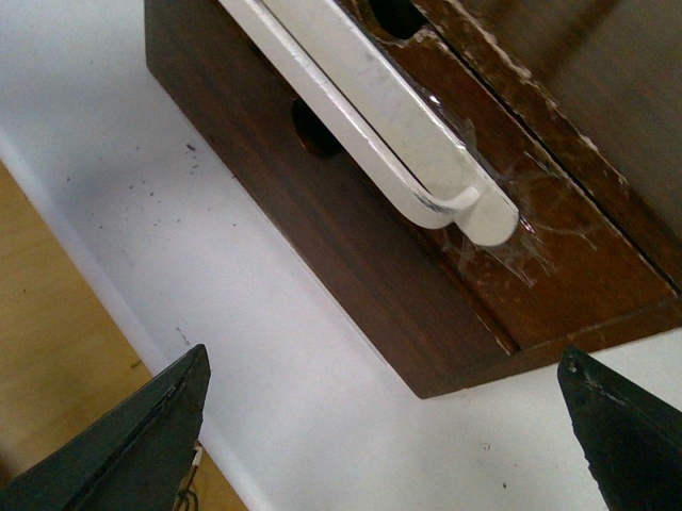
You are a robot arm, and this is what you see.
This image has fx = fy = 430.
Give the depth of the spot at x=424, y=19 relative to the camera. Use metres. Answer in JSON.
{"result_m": 0.18}

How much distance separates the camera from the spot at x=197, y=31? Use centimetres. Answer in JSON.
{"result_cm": 27}

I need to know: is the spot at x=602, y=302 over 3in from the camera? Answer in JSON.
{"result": true}

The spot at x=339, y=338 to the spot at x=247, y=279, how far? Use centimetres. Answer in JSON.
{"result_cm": 8}

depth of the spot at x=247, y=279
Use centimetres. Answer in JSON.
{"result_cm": 31}

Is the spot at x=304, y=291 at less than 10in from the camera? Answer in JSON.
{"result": false}

